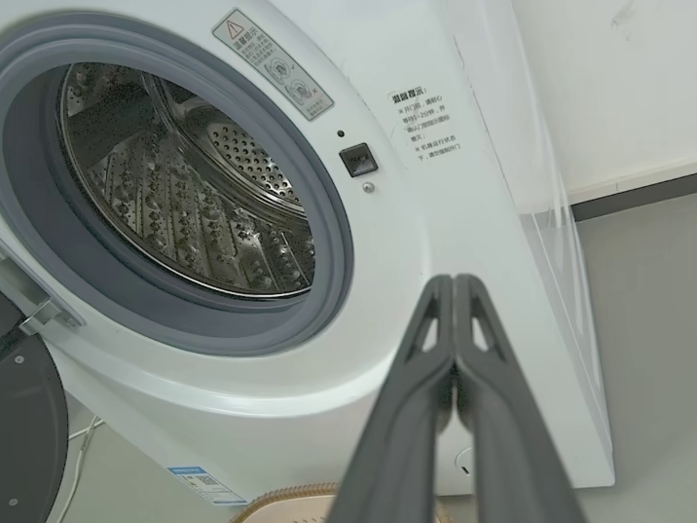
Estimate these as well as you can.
distance from camera to the spot at column 358, row 190 (inches) = 14.4
sensor-to-spot at column 628, row 403 distance (inches) = 22.9
the spot at column 664, row 130 observed depth (inches) = 30.3
estimated depth of the spot at column 599, row 358 (inches) = 25.6
3D dist the spot at column 358, row 190 to the spot at column 664, row 130 (inches) = 28.0
